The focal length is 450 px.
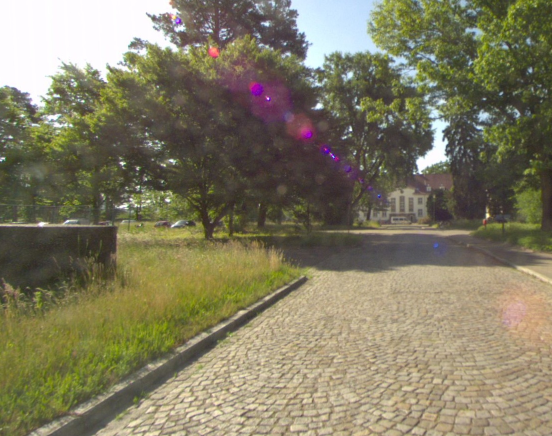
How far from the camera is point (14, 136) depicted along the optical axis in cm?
3106

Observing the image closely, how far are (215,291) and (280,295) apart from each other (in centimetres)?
179

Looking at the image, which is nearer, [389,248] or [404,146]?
[389,248]

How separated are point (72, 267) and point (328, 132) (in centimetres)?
1877

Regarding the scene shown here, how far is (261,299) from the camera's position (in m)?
9.06

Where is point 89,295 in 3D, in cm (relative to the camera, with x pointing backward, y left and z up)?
(-751, 247, -111)

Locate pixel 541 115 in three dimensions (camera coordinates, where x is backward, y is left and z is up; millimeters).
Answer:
(-16794, -11026, 4337)

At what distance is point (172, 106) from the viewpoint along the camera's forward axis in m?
26.5

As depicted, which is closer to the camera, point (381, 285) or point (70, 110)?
point (381, 285)

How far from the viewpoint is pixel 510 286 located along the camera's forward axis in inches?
376

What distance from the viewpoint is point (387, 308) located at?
312 inches

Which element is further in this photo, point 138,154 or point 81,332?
point 138,154

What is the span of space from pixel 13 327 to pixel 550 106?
1803cm

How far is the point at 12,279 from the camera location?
752 cm

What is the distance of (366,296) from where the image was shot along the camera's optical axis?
931 cm

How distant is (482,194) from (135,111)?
55.8m

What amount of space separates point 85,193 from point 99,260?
778 inches

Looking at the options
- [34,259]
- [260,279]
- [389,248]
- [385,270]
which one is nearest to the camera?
[34,259]

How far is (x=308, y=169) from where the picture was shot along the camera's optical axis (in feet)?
77.8

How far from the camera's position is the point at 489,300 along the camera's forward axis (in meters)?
8.16

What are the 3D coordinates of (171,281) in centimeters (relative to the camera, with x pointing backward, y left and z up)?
(-932, 175, -118)

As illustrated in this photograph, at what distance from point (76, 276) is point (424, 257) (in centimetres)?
1180

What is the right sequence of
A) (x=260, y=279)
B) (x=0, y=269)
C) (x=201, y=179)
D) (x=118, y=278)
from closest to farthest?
(x=0, y=269)
(x=118, y=278)
(x=260, y=279)
(x=201, y=179)
